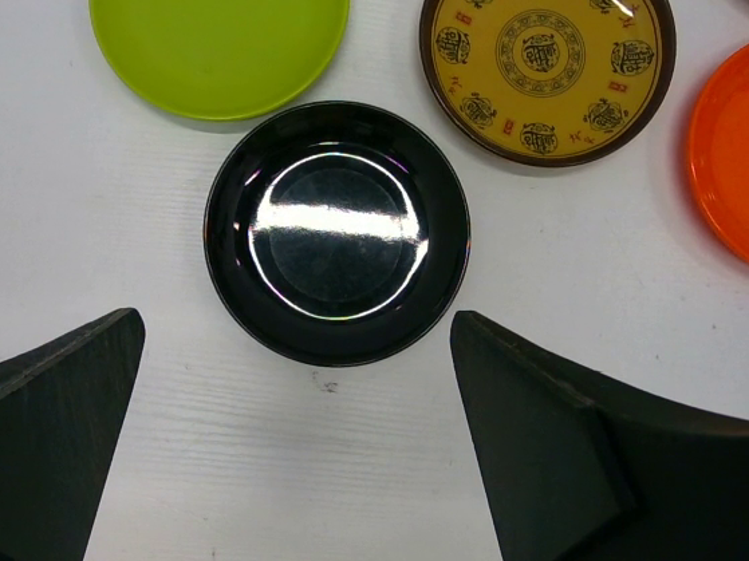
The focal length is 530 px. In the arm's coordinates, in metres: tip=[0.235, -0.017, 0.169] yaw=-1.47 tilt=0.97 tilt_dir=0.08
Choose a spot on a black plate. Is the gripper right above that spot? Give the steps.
Black plate: at (338, 232)
Going straight down, the gripper lands at: (299, 313)
Error right in the image: about 0.022 m
Error up in the image: about 0.047 m
Image right, in the arm's axes = (cos(yaw), sin(yaw)) = (cos(-1.47), sin(-1.47)) = (0.101, -0.995)
Image up, in the arm's axes = (-sin(yaw), cos(yaw)) = (0.995, 0.101)
Move = error right * image right + error up * image up = 0.022 * (0.101, -0.995) + 0.047 * (0.995, 0.101) = (0.049, -0.017) m
Goal = tip + move = (0.235, -0.017) + (0.049, -0.017) = (0.284, -0.034) m
Length of the move = sqrt(0.049^2 + (-0.017)^2) = 0.052 m
Lined up (within 0.02 m)? 0.052 >= 0.02, so no
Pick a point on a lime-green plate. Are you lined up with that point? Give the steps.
Lime-green plate: at (219, 23)
Going straight down, the gripper lands at: (299, 313)
Error right in the image: about -0.050 m
Error up in the image: about 0.174 m
Image right, in the arm's axes = (cos(yaw), sin(yaw)) = (cos(-1.47), sin(-1.47)) = (0.101, -0.995)
Image up, in the arm's axes = (-sin(yaw), cos(yaw)) = (0.995, 0.101)
Move = error right * image right + error up * image up = -0.050 * (0.101, -0.995) + 0.174 * (0.995, 0.101) = (0.168, 0.067) m
Goal = tip + move = (0.235, -0.017) + (0.168, 0.067) = (0.403, 0.050) m
Length of the move = sqrt(0.168^2 + 0.067^2) = 0.181 m
Lined up (within 0.02 m)? 0.181 >= 0.02, so no
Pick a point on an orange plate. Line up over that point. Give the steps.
Orange plate: at (718, 141)
Going straight down, the gripper lands at: (299, 313)
Error right in the image: about 0.251 m
Error up in the image: about 0.102 m
Image right, in the arm's axes = (cos(yaw), sin(yaw)) = (cos(-1.47), sin(-1.47)) = (0.101, -0.995)
Image up, in the arm's axes = (-sin(yaw), cos(yaw)) = (0.995, 0.101)
Move = error right * image right + error up * image up = 0.251 * (0.101, -0.995) + 0.102 * (0.995, 0.101) = (0.127, -0.239) m
Goal = tip + move = (0.235, -0.017) + (0.127, -0.239) = (0.362, -0.256) m
Length of the move = sqrt(0.127^2 + (-0.239)^2) = 0.271 m
Lined up before moving (within 0.02 m)? 0.271 >= 0.02, so no
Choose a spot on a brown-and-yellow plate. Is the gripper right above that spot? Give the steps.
Brown-and-yellow plate: at (550, 30)
Going straight down, the gripper lands at: (299, 313)
Error right in the image: about 0.152 m
Error up in the image: about 0.172 m
Image right, in the arm's axes = (cos(yaw), sin(yaw)) = (cos(-1.47), sin(-1.47)) = (0.101, -0.995)
Image up, in the arm's axes = (-sin(yaw), cos(yaw)) = (0.995, 0.101)
Move = error right * image right + error up * image up = 0.152 * (0.101, -0.995) + 0.172 * (0.995, 0.101) = (0.186, -0.134) m
Goal = tip + move = (0.235, -0.017) + (0.186, -0.134) = (0.421, -0.151) m
Length of the move = sqrt(0.186^2 + (-0.134)^2) = 0.229 m
Lined up (within 0.02 m)? 0.229 >= 0.02, so no
